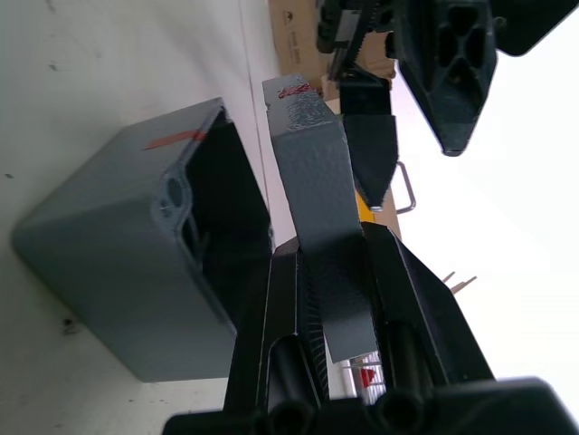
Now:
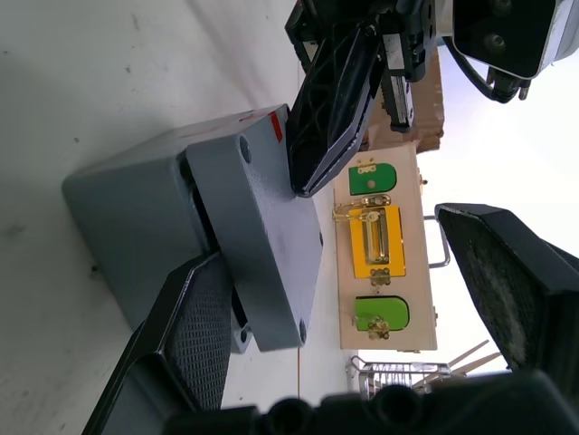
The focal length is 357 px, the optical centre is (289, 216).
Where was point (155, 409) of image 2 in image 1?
on the gripper
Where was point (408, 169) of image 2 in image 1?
hidden
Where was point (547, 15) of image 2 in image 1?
out of view
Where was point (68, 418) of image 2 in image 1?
out of view
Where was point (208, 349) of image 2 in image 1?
on the gripper
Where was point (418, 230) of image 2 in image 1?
hidden
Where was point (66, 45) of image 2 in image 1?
out of view
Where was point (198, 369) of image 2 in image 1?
on the gripper
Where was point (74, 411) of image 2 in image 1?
out of view
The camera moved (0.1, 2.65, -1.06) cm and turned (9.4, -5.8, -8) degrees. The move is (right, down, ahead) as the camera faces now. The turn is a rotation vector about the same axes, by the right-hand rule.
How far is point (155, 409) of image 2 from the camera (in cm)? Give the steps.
In image 1: it moves with the camera, so can't triangulate
Depth by eye ≈ 6.3 cm
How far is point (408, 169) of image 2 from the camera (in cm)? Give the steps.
In image 1: hidden, so can't triangulate
Depth by eye ≈ 47.8 cm
